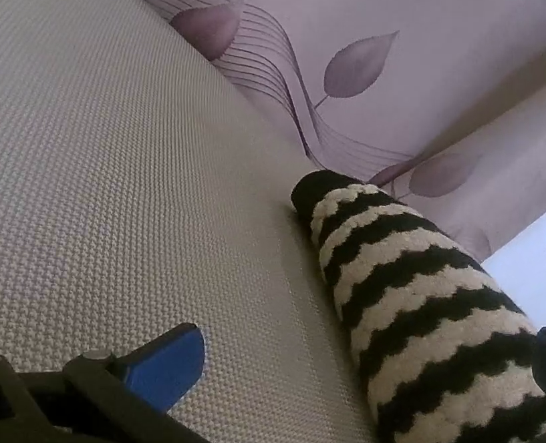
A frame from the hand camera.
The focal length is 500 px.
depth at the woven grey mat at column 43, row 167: 148 mm.
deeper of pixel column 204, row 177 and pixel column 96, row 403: Pixel column 204, row 177.
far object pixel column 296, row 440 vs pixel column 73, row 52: Pixel column 73, row 52.
